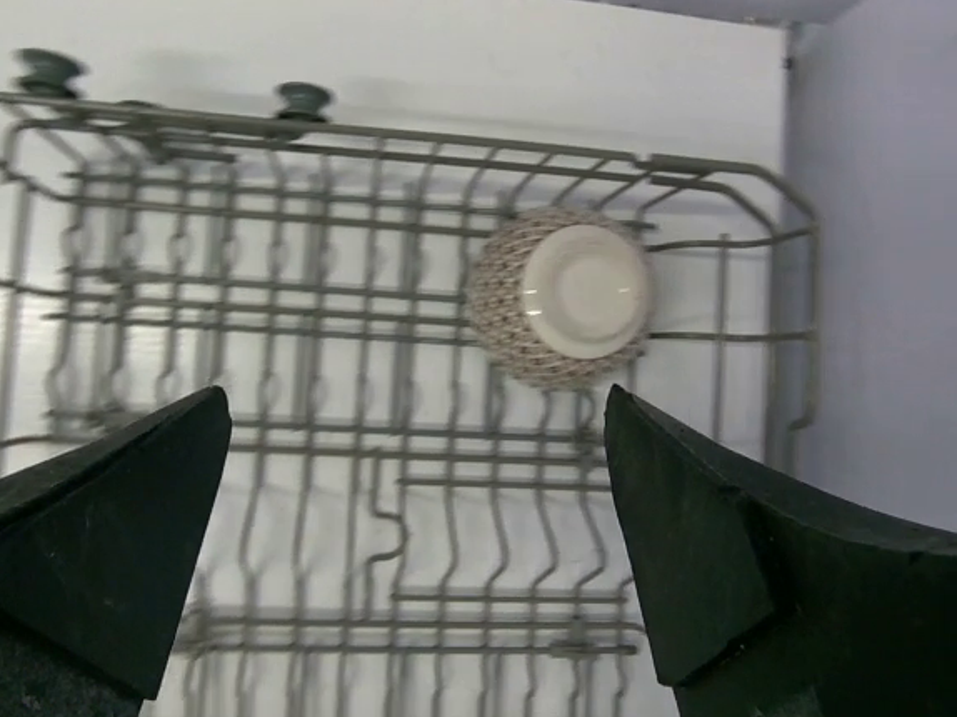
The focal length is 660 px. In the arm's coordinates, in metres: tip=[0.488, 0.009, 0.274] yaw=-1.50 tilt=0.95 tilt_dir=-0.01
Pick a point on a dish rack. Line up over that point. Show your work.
Dish rack: pixel (414, 564)
Where the gripper would land: (385, 381)
Offset right in the picture ~ 0.019 m
Offset up in the picture ~ -0.112 m
Picture right, in the arm's axes = (cos(yaw), sin(yaw)) = (cos(-1.50), sin(-1.50)) = (0.071, -0.997)
Picture up, in the arm's axes = (-sin(yaw), cos(yaw)) = (0.997, 0.071)
Move = offset right * picture right + offset up * picture up = 0.019 * (0.071, -0.997) + (-0.112) * (0.997, 0.071) = (-0.110, -0.027) m
Goal = tip + move = (0.488, 0.009) + (-0.110, -0.027) = (0.378, -0.018) m
Length of the move = sqrt((-0.110)**2 + (-0.027)**2) = 0.113 m
Lined up already (within 0.02 m)? 0.113 >= 0.02, so no
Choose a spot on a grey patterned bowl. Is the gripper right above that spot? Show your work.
Grey patterned bowl: pixel (514, 344)
Where the gripper would land: (385, 381)
Offset right in the picture ~ 0.073 m
Offset up in the picture ~ 0.023 m
Picture right, in the arm's axes = (cos(yaw), sin(yaw)) = (cos(-1.50), sin(-1.50)) = (0.071, -0.997)
Picture up, in the arm's axes = (-sin(yaw), cos(yaw)) = (0.997, 0.071)
Move = offset right * picture right + offset up * picture up = 0.073 * (0.071, -0.997) + 0.023 * (0.997, 0.071) = (0.028, -0.071) m
Goal = tip + move = (0.488, 0.009) + (0.028, -0.071) = (0.516, -0.062) m
Length of the move = sqrt(0.028**2 + (-0.071)**2) = 0.076 m
Lined up (within 0.02 m)? 0.076 >= 0.02, so no
